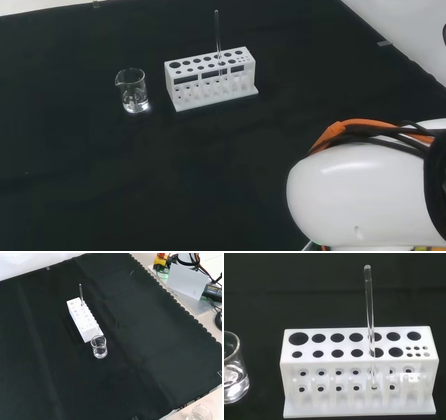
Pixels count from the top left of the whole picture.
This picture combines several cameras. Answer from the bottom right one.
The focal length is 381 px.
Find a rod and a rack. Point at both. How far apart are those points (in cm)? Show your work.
Rod: pixel (368, 308), depth ≈ 48.4 cm
Rack: pixel (359, 383), depth ≈ 61.1 cm
Gap in the image plane ≈ 11.9 cm
Depth gap = 61.1 − 48.4 = 12.7 cm
Distance = √(gap in the image plane² + depth gap²) = √(11.9² + 12.7²) = 17.4 cm
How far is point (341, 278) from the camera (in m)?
0.84
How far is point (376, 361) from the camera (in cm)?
54.6
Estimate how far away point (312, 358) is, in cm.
54.8
